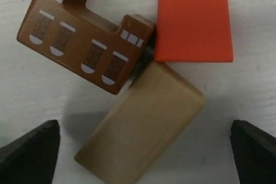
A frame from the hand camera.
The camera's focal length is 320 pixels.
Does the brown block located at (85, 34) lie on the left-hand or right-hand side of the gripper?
Left
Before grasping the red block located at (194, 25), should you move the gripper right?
Yep
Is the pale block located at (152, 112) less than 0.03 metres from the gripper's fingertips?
Yep
